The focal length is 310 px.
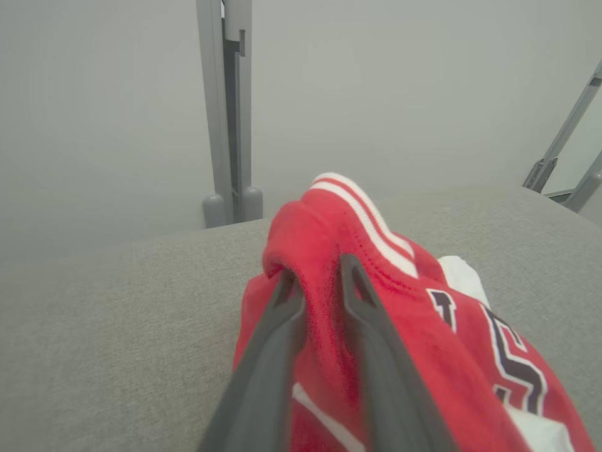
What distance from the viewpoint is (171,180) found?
520 millimetres

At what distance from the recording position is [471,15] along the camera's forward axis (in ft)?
1.73

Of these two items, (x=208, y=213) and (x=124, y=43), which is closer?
(x=124, y=43)

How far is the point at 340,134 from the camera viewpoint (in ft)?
1.95

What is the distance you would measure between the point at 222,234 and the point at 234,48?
30.2 centimetres

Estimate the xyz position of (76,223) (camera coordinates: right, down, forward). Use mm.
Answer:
(-342, -3, 493)

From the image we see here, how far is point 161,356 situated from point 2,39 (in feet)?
1.31

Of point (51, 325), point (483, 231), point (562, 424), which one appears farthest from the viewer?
point (483, 231)

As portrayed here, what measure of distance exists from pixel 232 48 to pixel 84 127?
22.3 centimetres

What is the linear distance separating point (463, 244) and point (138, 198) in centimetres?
47.9

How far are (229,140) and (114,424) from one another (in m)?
0.44

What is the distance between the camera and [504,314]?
0.765 ft

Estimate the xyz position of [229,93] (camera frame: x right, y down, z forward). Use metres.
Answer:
(-0.106, -0.199, 0.480)

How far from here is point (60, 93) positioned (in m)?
0.39

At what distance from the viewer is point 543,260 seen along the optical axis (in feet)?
1.00

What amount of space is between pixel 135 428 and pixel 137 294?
9.1 cm

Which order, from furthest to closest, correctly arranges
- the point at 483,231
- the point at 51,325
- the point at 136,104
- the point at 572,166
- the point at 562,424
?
the point at 572,166 → the point at 136,104 → the point at 483,231 → the point at 51,325 → the point at 562,424

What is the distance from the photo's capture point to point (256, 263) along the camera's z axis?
25.6cm

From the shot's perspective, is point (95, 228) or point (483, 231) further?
point (95, 228)

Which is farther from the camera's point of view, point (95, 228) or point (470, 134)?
point (470, 134)

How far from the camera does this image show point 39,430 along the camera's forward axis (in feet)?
0.48

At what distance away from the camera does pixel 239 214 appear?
1.951 ft

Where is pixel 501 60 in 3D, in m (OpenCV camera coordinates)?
(0.418, -0.346, 0.606)
